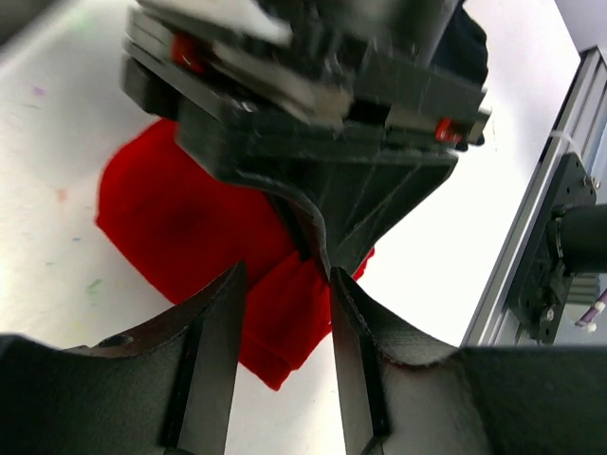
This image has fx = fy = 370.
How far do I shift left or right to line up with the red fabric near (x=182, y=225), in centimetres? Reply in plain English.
To line the gripper up with the red fabric, it needs to move 4.7 centimetres to the left.
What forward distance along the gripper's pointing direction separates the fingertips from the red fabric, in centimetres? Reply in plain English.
Moving straight along its axis, the tool tip reaches the level of the red fabric after 2.4 centimetres.
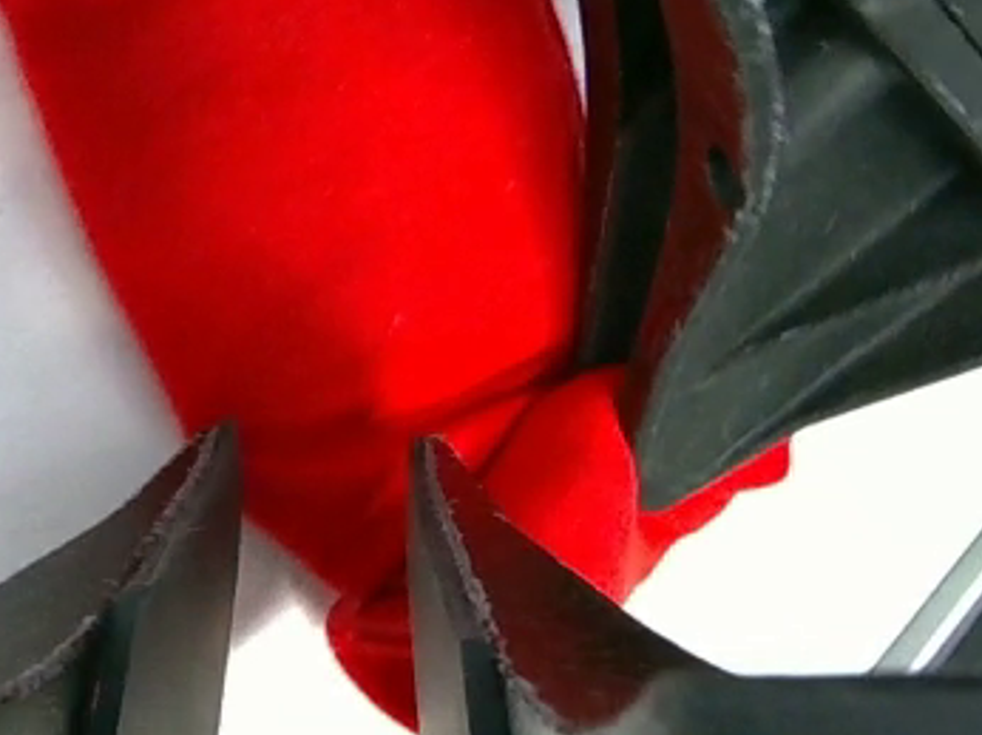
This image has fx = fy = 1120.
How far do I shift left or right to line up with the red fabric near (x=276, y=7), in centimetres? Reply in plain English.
To line the gripper up with the red fabric near (x=276, y=7), it needs to move 0.6 centimetres to the left.
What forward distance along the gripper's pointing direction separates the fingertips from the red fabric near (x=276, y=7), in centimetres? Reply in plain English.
Moving straight along its axis, the tool tip reaches the level of the red fabric near (x=276, y=7) after 4.3 centimetres.
